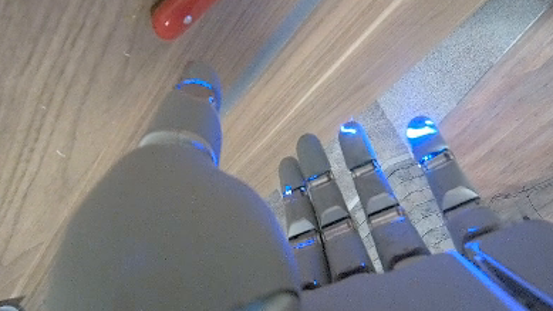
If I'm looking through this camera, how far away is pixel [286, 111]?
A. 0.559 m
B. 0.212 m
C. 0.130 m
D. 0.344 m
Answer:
D.
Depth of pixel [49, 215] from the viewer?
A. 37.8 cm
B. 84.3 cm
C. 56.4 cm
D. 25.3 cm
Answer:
D.
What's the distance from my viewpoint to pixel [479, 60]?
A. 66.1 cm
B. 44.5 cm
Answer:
B.
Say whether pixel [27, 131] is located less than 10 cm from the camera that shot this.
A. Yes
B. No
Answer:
B.
